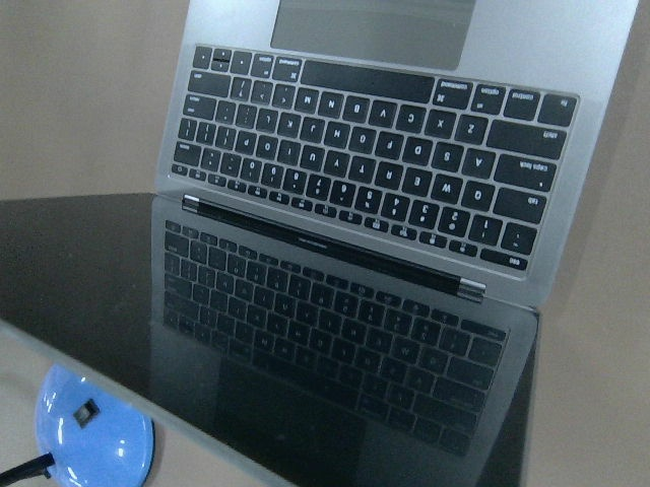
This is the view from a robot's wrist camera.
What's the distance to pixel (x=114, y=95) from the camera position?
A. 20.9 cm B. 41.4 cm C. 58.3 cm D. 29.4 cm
B
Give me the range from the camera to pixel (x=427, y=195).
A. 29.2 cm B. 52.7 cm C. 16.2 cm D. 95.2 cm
A
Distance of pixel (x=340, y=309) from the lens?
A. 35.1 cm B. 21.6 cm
B
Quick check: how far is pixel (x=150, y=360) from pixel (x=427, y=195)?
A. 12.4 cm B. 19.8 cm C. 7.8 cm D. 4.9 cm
B
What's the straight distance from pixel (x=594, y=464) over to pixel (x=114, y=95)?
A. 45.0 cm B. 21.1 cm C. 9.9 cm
A
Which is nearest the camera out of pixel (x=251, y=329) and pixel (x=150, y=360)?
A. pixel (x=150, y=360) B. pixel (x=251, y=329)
A
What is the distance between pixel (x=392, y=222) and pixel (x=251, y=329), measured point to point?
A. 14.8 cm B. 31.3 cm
A
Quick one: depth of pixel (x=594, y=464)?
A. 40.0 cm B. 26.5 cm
B
